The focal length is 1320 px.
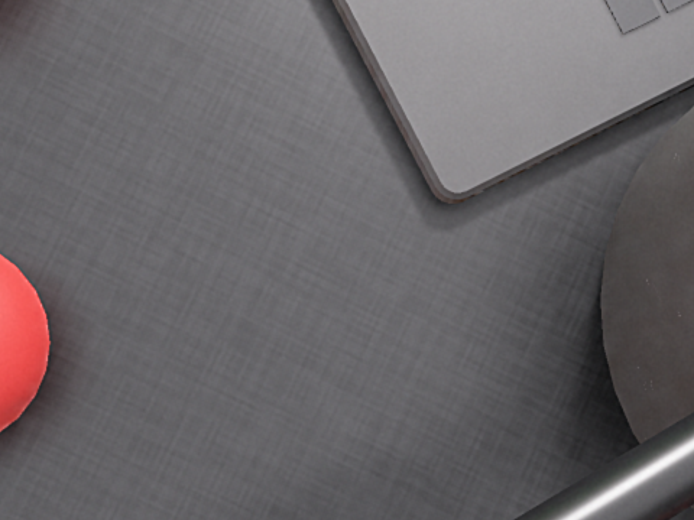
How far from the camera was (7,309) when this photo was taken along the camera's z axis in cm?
40.5

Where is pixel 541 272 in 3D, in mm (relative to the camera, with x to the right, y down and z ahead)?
(71, 4, 477)

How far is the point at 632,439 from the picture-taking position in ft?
1.55

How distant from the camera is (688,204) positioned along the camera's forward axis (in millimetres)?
387

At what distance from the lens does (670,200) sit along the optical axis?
411mm

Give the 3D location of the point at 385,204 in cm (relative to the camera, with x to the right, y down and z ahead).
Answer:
(1.4, -2.0, 47.6)

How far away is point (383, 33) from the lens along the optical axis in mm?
472

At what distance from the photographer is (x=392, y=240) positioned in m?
0.47

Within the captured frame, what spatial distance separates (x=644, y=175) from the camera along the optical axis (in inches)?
18.34

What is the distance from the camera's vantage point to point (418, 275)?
0.47 m

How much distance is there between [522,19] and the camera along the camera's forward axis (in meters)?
0.48
